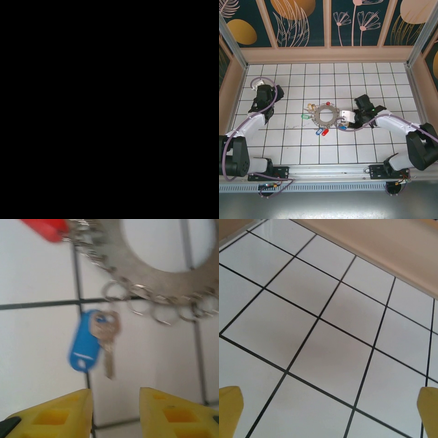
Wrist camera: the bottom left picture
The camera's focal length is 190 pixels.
<question>Say whether the blue key @ (x=85, y=340) is located less than 6 centimetres from the camera that shot this.</question>
<answer>nope</answer>
<question>From where the camera is, is the spot at (x=159, y=271) the more distant one compared to the spot at (x=12, y=374)?</question>
<answer>yep</answer>
<question>Estimate the distance between the camera and the spot at (x=142, y=326). I need it in centimetres. Digits only.</question>
<answer>15.4</answer>
<question>how far away is the spot at (x=38, y=353) from the camera in this shot
I need it in centimetres. Digits only.</question>
<answer>13.8</answer>
<question>Where along the depth axis is the spot at (x=34, y=262), counting from the camera in centimetres? Digits only.</question>
<answer>14.0</answer>
